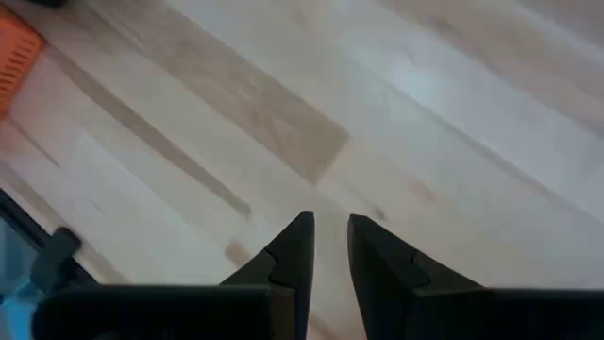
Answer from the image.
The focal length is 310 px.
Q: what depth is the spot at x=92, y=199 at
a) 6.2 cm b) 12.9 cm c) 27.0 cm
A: c
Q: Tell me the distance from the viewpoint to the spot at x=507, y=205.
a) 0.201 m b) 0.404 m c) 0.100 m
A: a
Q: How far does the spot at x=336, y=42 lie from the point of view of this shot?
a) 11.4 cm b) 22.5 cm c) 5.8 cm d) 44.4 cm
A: b
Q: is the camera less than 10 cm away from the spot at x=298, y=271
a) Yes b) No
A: a
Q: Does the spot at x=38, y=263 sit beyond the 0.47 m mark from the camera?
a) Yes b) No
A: b
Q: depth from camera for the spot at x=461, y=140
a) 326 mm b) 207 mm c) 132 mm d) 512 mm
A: b
